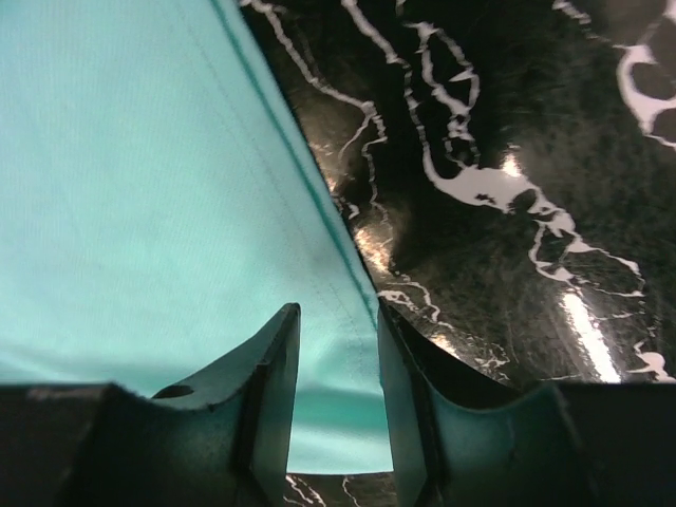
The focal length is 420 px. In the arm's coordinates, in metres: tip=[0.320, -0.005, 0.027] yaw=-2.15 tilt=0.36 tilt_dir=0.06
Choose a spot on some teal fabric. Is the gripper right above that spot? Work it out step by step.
Teal fabric: at (167, 216)
Where the gripper would land: (348, 281)
Gap right in the picture ≈ -0.073 m
Gap up in the picture ≈ 0.022 m
Picture right, in the arm's axes = (cos(yaw), sin(yaw)) = (cos(-2.15), sin(-2.15)) = (-0.547, -0.837)
Picture up, in the arm's axes = (-sin(yaw), cos(yaw)) = (0.837, -0.547)
Move = gap right × picture right + gap up × picture up = -0.073 × (-0.547, -0.837) + 0.022 × (0.837, -0.547) = (0.058, 0.049) m
Target = tip + move = (0.320, -0.005) + (0.058, 0.049) = (0.378, 0.044) m
Distance to move = √(0.058² + 0.049²) = 0.076 m
Lined up (within 0.02 m)? 0.076 ≥ 0.02, so no
